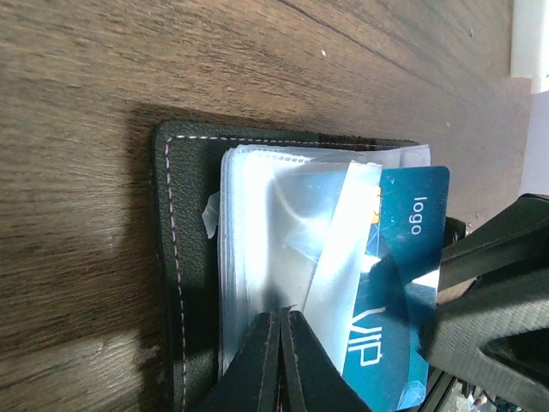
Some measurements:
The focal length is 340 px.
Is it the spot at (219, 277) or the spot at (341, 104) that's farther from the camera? The spot at (341, 104).
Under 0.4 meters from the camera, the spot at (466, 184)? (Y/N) Y.
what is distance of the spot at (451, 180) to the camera Approx. 0.25 meters.
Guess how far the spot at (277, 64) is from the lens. Approx. 0.10 meters.
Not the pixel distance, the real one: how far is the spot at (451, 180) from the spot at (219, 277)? Approx. 0.23 meters.
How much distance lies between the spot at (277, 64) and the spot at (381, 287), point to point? Approx. 0.07 meters.
